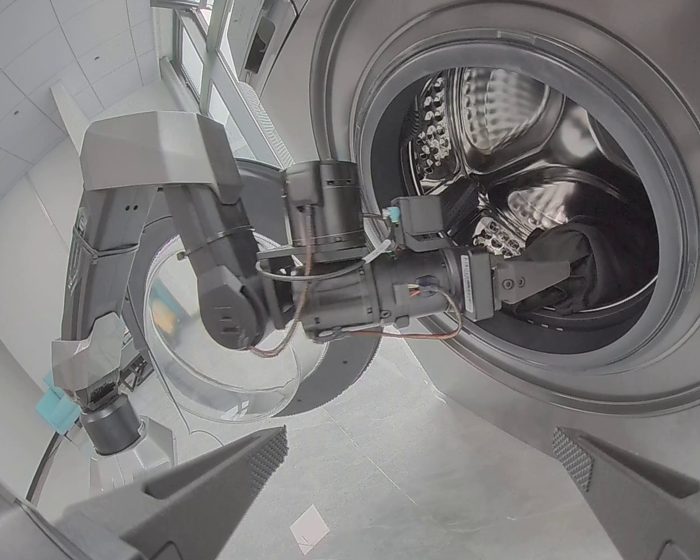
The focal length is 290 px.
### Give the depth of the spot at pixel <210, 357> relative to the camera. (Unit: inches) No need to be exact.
Around 18 inches.

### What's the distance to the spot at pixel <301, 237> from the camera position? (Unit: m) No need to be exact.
Around 0.20 metres.

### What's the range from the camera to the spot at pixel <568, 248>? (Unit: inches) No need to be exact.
Around 10 inches.

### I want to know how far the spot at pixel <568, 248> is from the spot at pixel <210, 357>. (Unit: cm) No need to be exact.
Around 54 centimetres.

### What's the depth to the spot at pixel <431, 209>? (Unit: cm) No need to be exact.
Around 20 centimetres.

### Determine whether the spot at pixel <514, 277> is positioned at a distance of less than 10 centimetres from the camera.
No.

